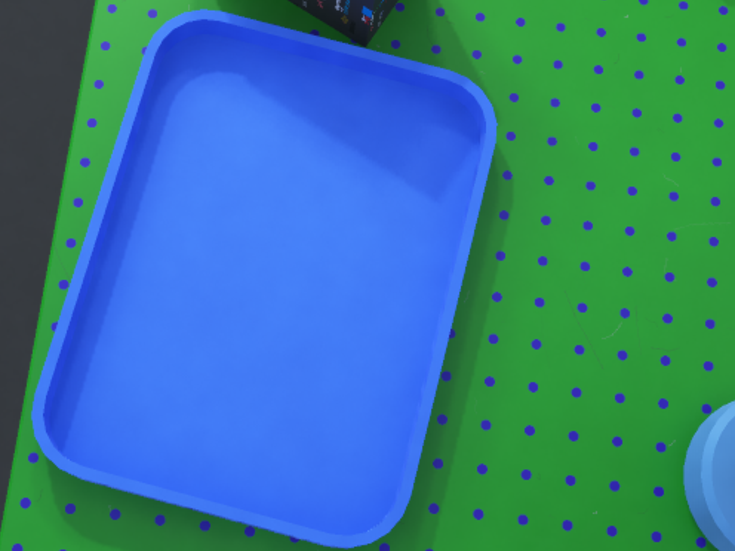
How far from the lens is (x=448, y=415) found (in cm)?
66.9

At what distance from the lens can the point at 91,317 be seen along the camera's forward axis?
663 millimetres

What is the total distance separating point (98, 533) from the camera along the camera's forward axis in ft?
2.099

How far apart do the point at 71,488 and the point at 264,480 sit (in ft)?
0.331

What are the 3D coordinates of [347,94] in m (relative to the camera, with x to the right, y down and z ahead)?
(-0.011, -0.103, 0.704)

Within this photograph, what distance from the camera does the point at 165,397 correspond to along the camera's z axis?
656mm

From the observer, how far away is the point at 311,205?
27.06 inches

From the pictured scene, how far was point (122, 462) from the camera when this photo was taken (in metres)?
0.646

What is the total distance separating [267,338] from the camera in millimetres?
668

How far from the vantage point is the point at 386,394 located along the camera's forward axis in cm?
66.6

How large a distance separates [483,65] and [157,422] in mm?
275

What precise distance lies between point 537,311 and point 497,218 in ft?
0.186

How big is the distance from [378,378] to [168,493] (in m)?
0.128

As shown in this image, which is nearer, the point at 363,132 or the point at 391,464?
the point at 391,464

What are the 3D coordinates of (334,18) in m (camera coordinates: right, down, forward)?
(-0.019, -0.146, 0.703)
